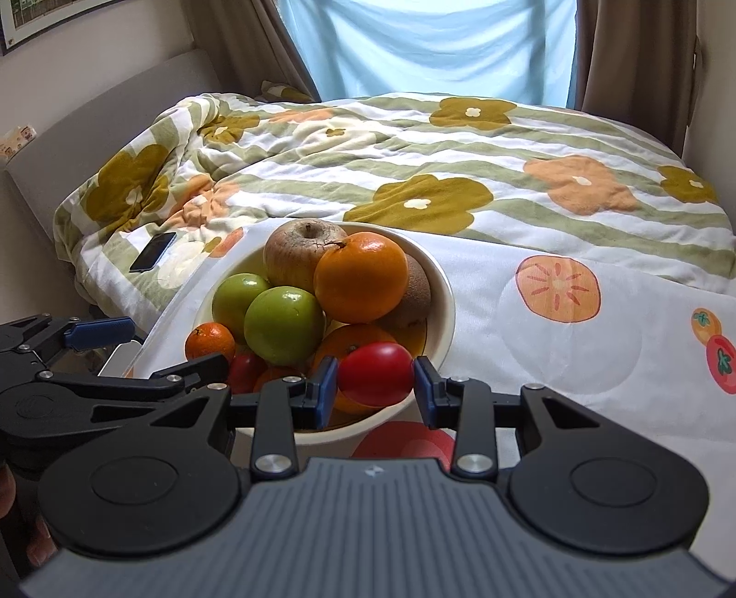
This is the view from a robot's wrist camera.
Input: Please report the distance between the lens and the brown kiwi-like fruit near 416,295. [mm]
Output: About 240 mm from the camera.
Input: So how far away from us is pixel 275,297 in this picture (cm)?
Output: 21.0 cm from the camera.
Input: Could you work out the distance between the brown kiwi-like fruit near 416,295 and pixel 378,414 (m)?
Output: About 0.091 m.
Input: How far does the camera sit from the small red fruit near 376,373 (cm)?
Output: Around 12.7 cm.
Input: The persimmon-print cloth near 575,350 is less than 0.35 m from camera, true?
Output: Yes.
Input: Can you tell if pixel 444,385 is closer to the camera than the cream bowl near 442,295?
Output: Yes.
